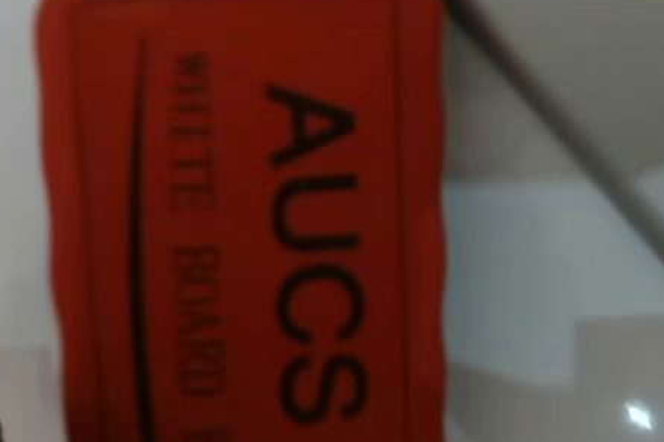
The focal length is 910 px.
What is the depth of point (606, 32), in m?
0.156
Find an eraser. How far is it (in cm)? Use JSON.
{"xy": [248, 247], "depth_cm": 13.3}
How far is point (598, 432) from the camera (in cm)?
16.6
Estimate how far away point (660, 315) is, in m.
0.164
